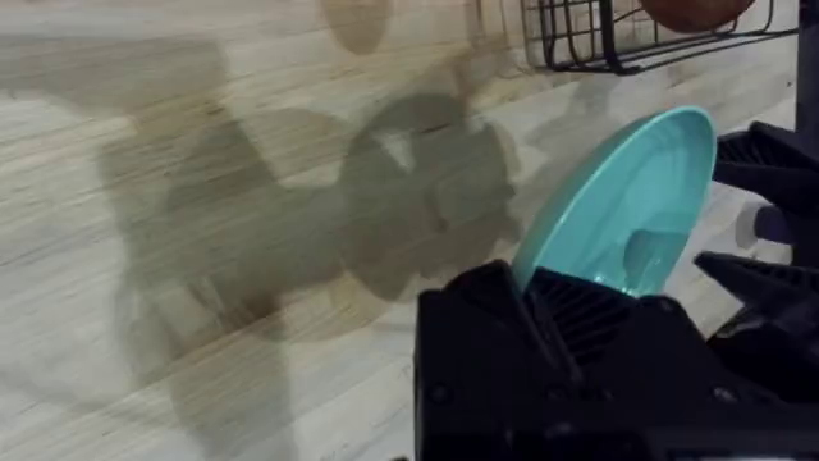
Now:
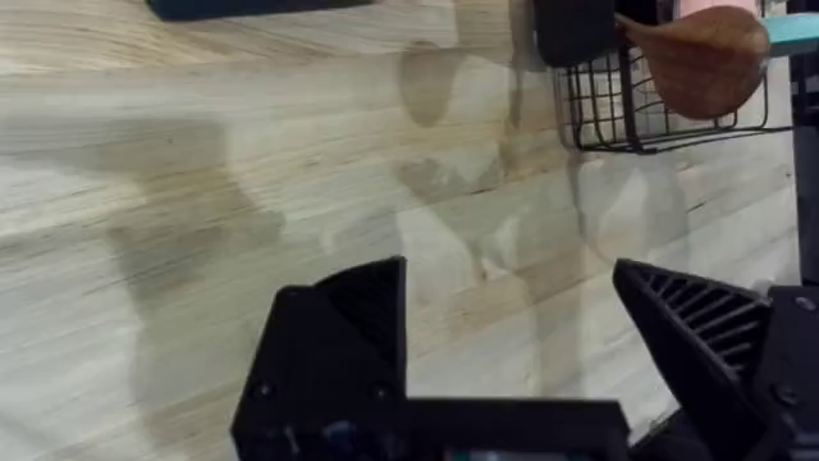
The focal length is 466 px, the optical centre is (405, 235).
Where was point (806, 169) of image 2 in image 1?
[810, 76]
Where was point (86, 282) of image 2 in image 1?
out of view
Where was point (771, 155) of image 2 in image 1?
[772, 63]
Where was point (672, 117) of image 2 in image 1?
[661, 26]
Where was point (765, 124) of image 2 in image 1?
[769, 27]
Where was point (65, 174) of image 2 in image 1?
out of view
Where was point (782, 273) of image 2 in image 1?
hidden
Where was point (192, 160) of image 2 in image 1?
[52, 117]
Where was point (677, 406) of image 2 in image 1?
hidden
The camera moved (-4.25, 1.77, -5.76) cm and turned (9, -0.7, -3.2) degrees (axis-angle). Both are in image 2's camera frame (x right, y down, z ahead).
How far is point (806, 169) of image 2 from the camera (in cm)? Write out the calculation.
Same point in image 1: (810, 76)
Lens distortion: small
Without the rotation = (810, 76) rotated by (-9, 0.7, 3.2) degrees = (811, 175)
Parallax in y = 175 - 169 = 6 px, too small to triangulate
Depth: about 89.3 cm
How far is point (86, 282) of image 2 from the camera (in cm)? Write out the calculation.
Same point in image 1: out of view, so can't triangulate
Depth: about 30.1 cm
